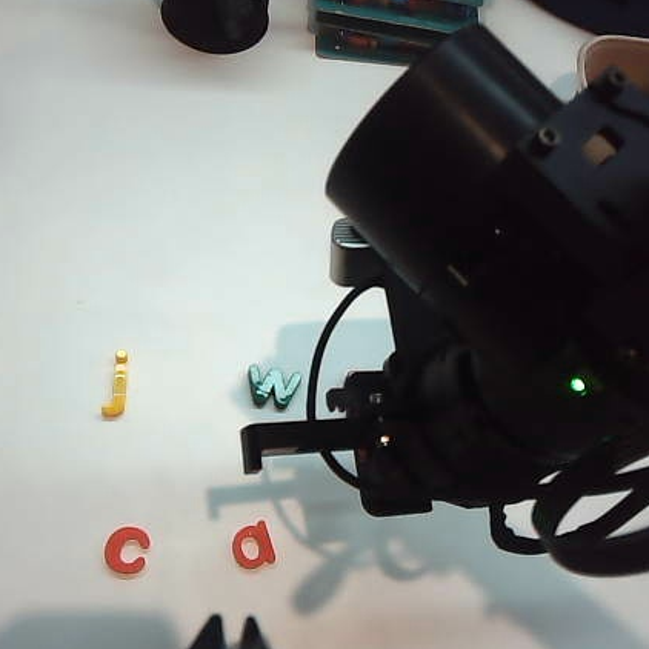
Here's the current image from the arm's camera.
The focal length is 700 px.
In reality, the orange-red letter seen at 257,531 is 2.2 cm wide.
